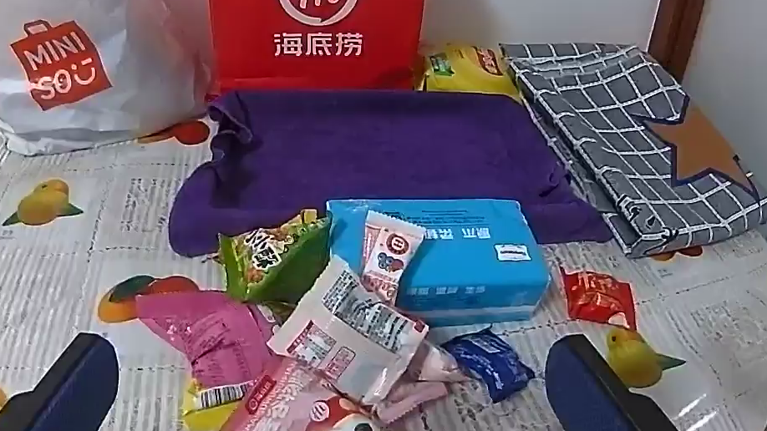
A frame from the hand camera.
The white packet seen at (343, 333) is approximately 0.074 m in width.
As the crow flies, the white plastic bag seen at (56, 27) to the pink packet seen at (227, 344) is 0.348 m.
